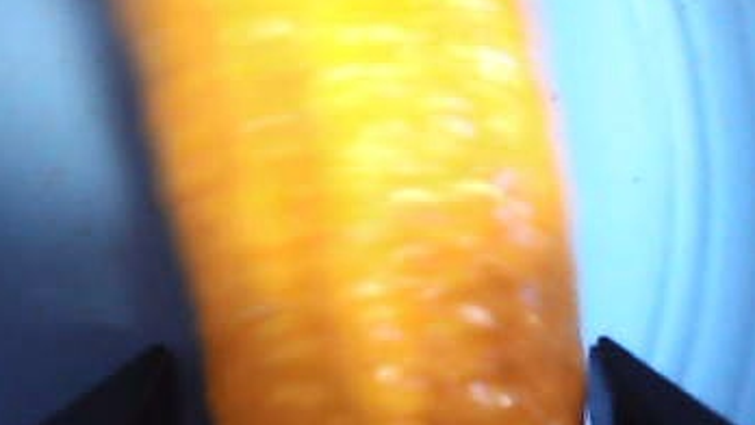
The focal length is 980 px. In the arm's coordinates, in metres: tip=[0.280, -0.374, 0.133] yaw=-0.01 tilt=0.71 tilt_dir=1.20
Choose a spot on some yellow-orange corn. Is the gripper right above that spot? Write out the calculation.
Yellow-orange corn: pixel (348, 200)
Where the gripper would land: (393, 370)
Gap right in the picture ≈ -0.010 m
Gap up in the picture ≈ 0.017 m
Picture right, in the arm's axes = (cos(yaw), sin(yaw)) = (cos(-0.01), sin(-0.01)) = (1.000, -0.010)
Picture up, in the arm's axes = (-sin(yaw), cos(yaw)) = (0.010, 1.000)
Move = gap right × picture right + gap up × picture up = -0.010 × (1.000, -0.010) + 0.017 × (0.010, 1.000) = (-0.010, 0.017) m
Goal = tip + move = (0.280, -0.374) + (-0.010, 0.017) = (0.270, -0.357) m
Distance to move = √((-0.010)² + 0.017²) = 0.01972 m
Lined up (within 0.02 m)? 0.01972 < 0.02, so yes
